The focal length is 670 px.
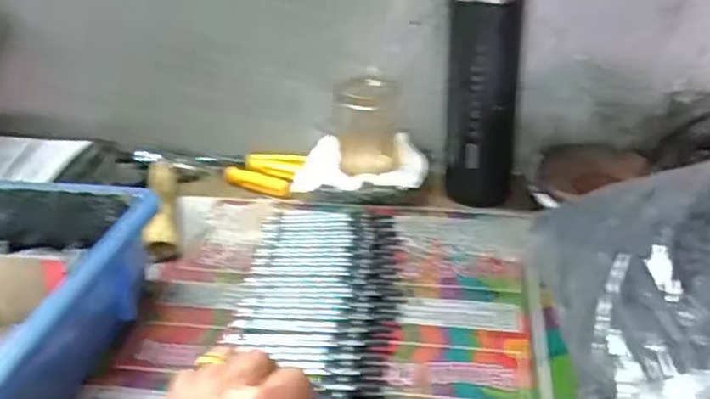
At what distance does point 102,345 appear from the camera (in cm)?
45.0

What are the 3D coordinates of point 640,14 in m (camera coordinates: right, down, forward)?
(0.250, -0.162, 0.585)

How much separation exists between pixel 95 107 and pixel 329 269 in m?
0.383

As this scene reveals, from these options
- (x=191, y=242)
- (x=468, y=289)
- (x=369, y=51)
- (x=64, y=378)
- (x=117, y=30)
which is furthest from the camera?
(x=117, y=30)

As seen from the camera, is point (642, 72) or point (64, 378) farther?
point (642, 72)

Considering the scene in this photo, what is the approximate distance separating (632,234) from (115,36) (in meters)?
0.603

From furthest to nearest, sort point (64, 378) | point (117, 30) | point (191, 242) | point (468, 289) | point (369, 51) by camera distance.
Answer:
point (117, 30) > point (369, 51) > point (191, 242) > point (468, 289) > point (64, 378)

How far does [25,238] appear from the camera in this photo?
0.544 meters

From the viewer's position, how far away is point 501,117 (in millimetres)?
582

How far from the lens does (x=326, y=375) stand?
42.2 cm

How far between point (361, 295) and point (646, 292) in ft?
0.720

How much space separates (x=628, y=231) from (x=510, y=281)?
0.509 feet

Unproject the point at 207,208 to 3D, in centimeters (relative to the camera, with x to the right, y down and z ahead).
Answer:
(-13.6, 0.8, 61.9)

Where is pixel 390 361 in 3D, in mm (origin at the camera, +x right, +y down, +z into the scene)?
(23, 106, 439)

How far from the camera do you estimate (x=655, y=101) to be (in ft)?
2.003

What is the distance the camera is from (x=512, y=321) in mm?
471

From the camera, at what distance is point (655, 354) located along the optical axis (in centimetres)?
29.6

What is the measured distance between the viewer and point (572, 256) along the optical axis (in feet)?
1.335

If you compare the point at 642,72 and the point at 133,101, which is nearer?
the point at 642,72

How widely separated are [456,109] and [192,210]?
25.6cm

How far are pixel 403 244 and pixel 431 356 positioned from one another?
0.134 metres

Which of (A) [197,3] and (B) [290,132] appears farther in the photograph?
(A) [197,3]

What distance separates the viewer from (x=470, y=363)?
437 mm
